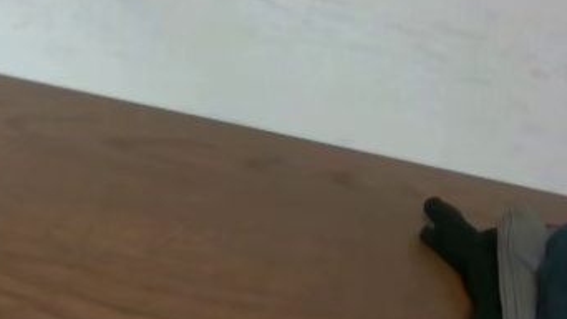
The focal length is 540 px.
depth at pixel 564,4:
55.7 cm.
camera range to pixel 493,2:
55.5 cm.
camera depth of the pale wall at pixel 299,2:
55.5 cm.
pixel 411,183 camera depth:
58.1 cm.
